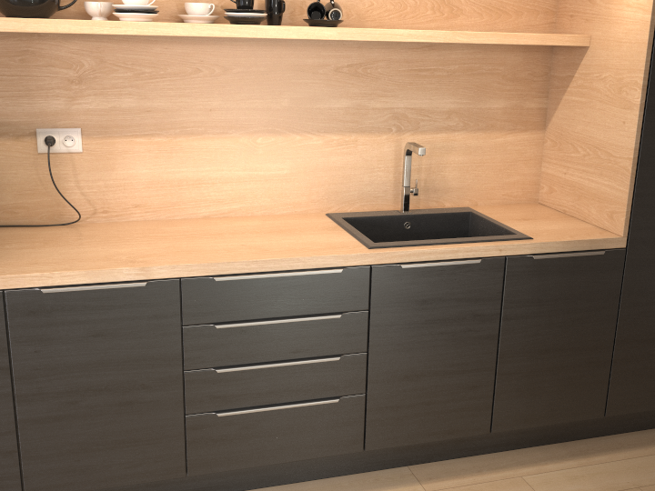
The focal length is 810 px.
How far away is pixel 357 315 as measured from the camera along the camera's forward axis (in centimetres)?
269

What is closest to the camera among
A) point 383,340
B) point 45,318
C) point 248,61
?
point 45,318

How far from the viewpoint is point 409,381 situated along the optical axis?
282 centimetres

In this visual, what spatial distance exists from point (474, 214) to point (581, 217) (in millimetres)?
421

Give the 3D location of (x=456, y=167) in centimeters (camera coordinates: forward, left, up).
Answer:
(331, -53, 32)

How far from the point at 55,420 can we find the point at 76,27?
3.97 ft

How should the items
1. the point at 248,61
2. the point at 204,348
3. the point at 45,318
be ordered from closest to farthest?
the point at 45,318 → the point at 204,348 → the point at 248,61

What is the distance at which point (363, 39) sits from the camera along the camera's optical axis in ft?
9.18

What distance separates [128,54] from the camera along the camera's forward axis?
2837mm

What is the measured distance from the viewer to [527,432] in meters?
3.09

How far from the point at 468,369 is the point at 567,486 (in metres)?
0.55

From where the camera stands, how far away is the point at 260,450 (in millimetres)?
2720

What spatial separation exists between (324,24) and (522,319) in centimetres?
126

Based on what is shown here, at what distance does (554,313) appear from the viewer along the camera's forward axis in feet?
9.58

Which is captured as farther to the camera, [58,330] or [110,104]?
[110,104]

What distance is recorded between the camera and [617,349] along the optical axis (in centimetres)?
305

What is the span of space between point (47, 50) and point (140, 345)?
1064mm

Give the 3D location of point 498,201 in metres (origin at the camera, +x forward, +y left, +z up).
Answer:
(3.41, -0.72, 0.19)

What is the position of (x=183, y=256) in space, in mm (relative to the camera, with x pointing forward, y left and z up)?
(2554, 453, -36)

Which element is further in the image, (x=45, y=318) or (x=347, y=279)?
(x=347, y=279)

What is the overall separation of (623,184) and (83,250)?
1.89 meters

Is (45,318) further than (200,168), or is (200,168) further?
(200,168)

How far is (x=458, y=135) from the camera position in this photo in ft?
10.8
